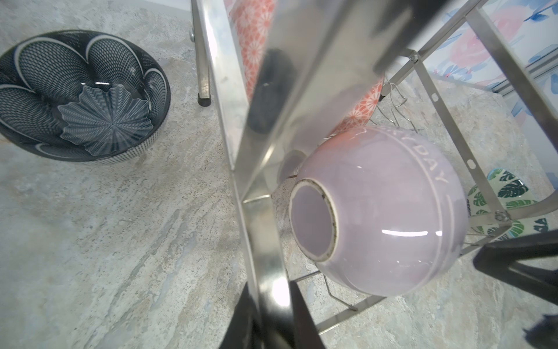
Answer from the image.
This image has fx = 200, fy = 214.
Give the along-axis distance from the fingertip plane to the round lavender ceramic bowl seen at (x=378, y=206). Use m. Around 0.021 m
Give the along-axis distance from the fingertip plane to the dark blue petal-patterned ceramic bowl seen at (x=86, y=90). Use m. Around 0.144 m
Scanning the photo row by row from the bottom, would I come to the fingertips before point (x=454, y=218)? Yes
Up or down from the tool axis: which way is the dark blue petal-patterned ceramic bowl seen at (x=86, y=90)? Up
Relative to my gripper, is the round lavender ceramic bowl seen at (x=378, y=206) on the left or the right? Right
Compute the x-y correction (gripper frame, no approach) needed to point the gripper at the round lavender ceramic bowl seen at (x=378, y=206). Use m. Right by 0.054 m, up by 0.031 m
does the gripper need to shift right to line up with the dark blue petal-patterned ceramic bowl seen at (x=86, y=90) No
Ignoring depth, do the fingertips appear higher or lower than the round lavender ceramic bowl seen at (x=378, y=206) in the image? Lower
